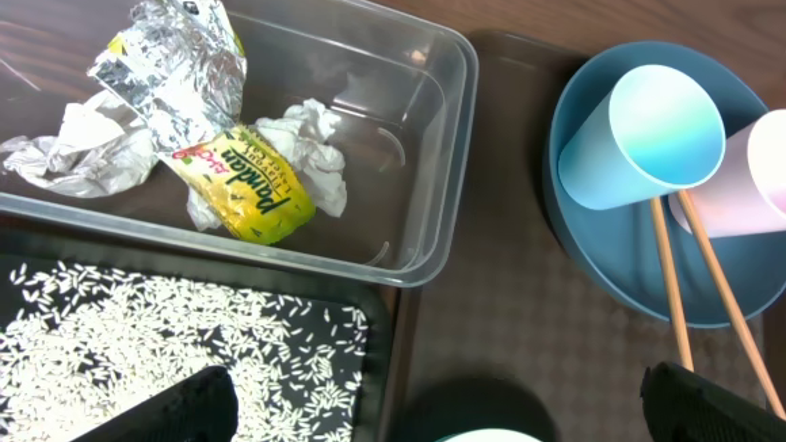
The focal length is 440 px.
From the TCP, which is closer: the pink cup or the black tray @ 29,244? The black tray.
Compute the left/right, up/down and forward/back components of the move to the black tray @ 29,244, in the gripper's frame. Left by 22.1 cm, down by 3.8 cm and forward by 13.8 cm.
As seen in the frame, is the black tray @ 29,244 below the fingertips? No.
